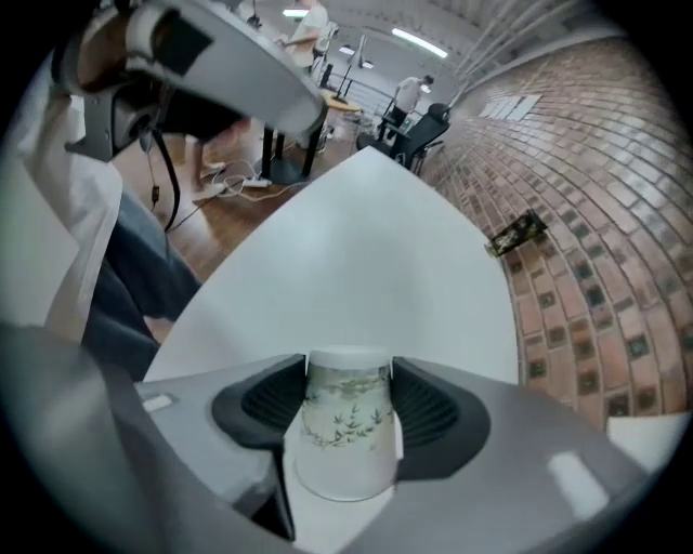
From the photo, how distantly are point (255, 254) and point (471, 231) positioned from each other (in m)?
0.596

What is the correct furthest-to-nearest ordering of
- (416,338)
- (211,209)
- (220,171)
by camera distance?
(220,171), (211,209), (416,338)

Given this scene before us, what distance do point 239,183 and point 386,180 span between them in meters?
1.438

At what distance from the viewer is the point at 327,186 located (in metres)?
0.272

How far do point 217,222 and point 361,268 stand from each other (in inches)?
51.40

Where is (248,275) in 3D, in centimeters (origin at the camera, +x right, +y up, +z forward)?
(-10.6, 0.0, 15.9)

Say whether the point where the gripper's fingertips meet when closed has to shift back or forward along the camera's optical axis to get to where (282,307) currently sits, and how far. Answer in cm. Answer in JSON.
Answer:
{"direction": "forward", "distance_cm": 5.2}

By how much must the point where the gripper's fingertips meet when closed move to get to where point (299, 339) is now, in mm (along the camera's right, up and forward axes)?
(-40, -10, 45)

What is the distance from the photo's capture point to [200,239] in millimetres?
899

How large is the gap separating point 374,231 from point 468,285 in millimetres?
239

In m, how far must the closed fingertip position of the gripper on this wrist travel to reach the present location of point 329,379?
0.020

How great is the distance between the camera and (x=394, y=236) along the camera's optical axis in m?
0.275

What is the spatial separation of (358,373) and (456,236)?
0.436 m

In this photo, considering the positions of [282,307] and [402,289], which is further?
[402,289]

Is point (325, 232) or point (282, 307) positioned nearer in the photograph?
point (282, 307)

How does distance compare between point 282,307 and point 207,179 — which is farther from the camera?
point 207,179

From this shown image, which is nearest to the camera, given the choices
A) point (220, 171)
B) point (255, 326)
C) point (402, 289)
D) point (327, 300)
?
point (255, 326)

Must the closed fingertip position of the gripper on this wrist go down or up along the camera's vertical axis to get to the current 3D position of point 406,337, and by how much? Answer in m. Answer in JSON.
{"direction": "down", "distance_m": 0.027}

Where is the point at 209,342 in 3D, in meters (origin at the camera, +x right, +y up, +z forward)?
(-0.127, -0.062, 0.118)

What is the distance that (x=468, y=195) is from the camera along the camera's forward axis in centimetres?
88.4

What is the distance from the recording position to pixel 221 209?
104.1 centimetres

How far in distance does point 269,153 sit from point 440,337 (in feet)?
5.197

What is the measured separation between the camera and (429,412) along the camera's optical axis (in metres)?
0.063

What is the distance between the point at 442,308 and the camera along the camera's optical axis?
0.243 m

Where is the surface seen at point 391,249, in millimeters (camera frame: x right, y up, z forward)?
(71, 41, 256)

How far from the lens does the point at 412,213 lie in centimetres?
33.6

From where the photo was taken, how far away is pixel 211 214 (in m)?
0.995
